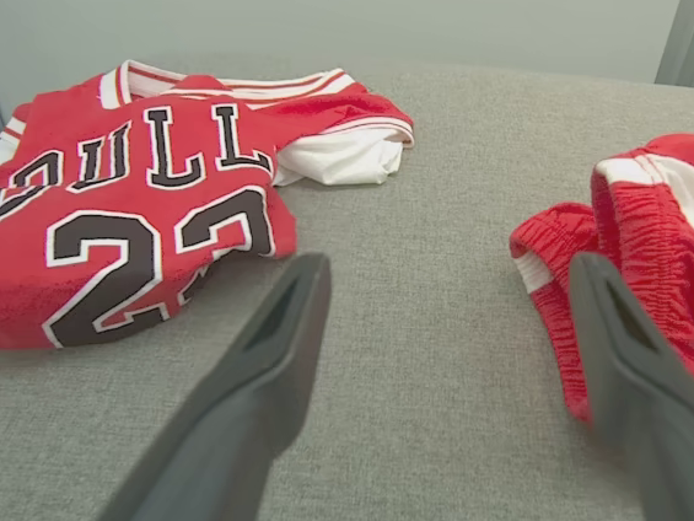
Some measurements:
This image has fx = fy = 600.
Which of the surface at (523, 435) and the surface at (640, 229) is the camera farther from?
the surface at (523, 435)
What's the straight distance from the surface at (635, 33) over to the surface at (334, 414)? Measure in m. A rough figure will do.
roughly 0.74m
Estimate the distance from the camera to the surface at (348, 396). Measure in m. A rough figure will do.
roughly 0.25m
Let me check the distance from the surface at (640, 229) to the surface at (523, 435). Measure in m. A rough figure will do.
roughly 0.10m
